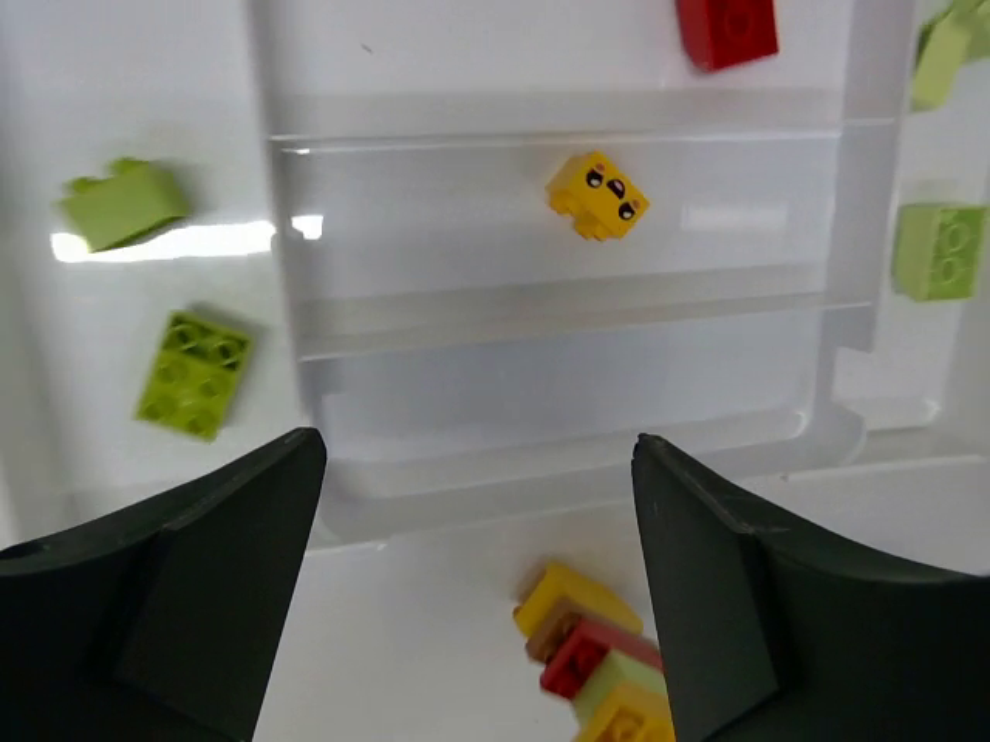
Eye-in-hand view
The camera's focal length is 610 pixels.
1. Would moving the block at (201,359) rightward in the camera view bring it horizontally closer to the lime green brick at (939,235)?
yes
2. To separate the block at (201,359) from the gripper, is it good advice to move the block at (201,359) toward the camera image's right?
no
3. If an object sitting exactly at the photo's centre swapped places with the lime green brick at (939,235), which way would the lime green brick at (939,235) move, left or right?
left
